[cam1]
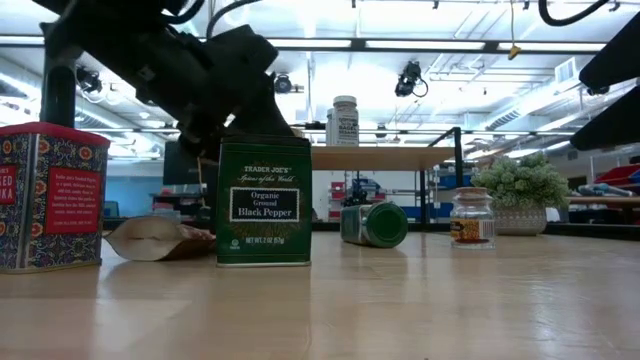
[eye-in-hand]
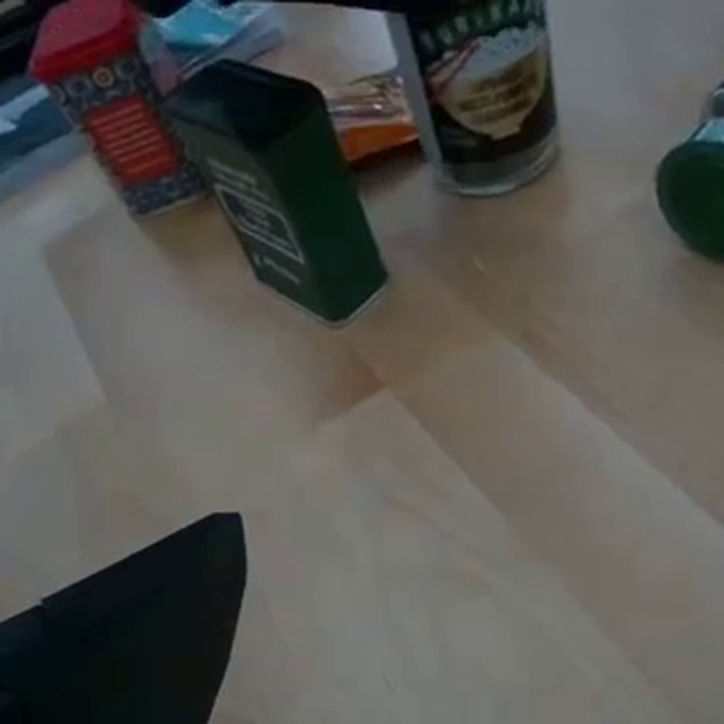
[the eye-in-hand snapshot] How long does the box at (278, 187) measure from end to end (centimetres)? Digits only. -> 9.7
